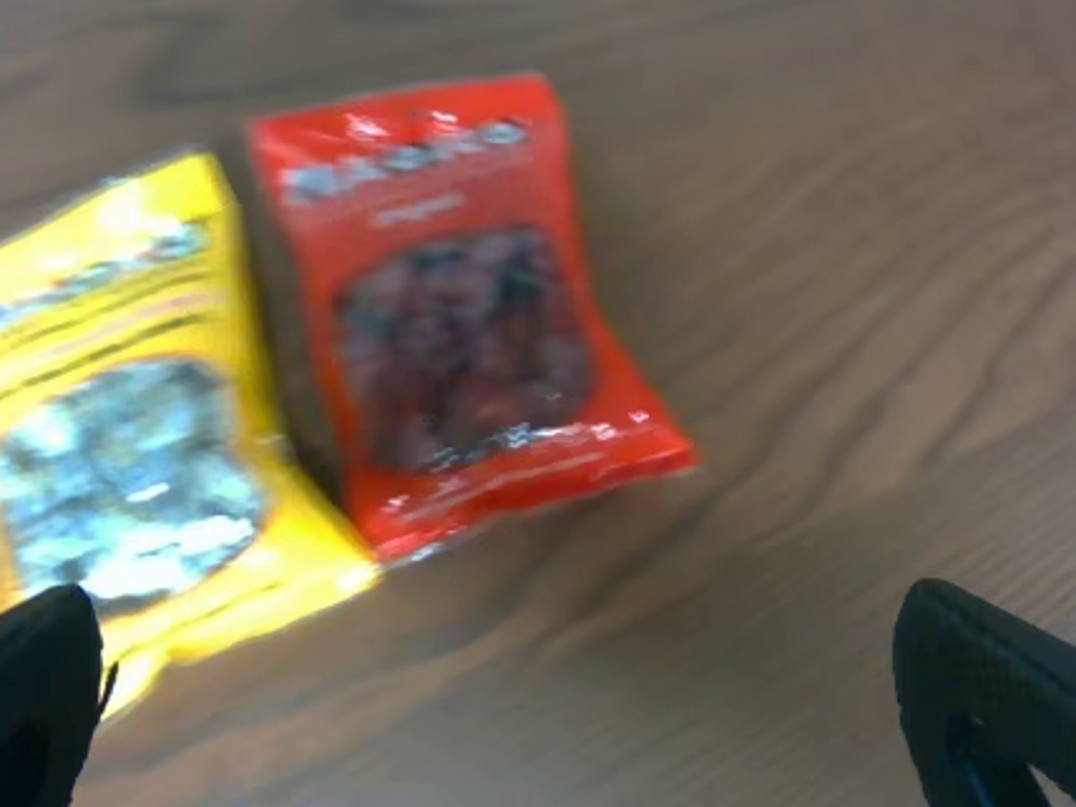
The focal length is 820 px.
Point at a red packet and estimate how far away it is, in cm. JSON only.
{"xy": [501, 418], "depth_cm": 25.2}
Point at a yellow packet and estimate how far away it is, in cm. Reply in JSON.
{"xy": [86, 345], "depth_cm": 25.9}
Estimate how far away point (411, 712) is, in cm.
24.5
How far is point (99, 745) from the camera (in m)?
0.240
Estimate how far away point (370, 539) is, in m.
0.247
